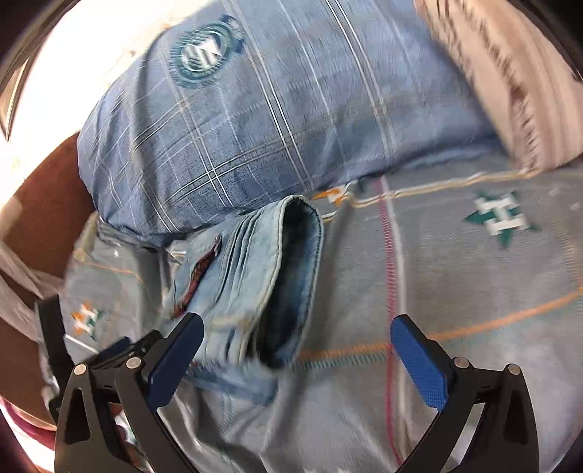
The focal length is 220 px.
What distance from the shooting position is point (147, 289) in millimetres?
389

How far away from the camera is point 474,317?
150 millimetres

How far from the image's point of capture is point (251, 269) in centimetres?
22.1

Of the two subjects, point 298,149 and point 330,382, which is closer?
point 330,382

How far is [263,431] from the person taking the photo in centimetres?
16.6

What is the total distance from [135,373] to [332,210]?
314mm

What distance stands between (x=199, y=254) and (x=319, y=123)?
264 mm

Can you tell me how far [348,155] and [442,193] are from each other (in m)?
0.160

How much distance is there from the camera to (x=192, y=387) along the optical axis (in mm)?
223

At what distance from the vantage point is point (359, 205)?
31.4 centimetres

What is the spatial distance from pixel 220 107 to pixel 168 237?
1.010 ft

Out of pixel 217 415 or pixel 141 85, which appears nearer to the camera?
pixel 217 415

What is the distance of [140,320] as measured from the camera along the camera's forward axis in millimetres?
338

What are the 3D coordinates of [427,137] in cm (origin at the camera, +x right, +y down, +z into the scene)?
(21.1, -17.6, 28.3)

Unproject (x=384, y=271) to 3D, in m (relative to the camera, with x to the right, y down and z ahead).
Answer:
(0.095, 0.024, 0.227)

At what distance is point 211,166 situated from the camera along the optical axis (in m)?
0.374
